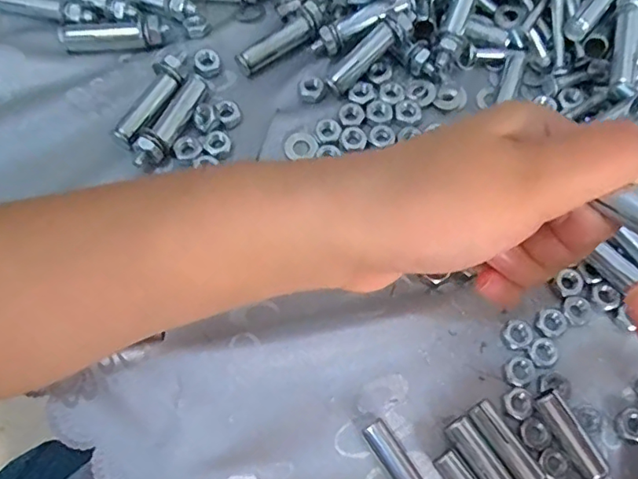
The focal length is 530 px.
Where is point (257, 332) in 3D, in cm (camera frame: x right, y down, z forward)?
(-2.7, 4.3, 23.5)

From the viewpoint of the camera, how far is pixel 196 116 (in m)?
0.275

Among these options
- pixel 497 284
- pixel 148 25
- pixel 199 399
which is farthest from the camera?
pixel 148 25

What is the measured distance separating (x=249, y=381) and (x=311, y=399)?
0.092 feet

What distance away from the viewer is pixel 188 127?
273 mm

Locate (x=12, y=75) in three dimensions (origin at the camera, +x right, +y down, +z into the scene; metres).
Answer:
(-0.155, -0.081, 0.291)

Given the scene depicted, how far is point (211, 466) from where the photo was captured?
21.3 centimetres

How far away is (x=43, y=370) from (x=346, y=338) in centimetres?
12.6

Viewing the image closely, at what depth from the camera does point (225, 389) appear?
0.736ft

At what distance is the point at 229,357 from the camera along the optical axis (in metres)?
0.230

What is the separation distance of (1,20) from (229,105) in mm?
132

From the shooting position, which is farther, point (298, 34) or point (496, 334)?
point (298, 34)

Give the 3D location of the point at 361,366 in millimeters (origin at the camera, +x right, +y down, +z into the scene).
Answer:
(19, 57, 230)

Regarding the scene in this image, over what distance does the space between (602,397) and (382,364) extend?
0.100 metres

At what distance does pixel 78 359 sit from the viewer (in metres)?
0.212

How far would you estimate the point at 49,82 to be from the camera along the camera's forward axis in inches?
11.37

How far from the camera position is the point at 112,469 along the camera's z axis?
0.737ft

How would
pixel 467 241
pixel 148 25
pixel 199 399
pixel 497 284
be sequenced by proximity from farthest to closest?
pixel 148 25, pixel 199 399, pixel 497 284, pixel 467 241

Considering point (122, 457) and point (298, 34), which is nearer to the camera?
point (122, 457)

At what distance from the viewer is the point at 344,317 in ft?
0.785

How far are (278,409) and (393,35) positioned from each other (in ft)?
0.628

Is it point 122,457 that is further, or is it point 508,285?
point 122,457

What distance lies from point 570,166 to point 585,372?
12.2cm
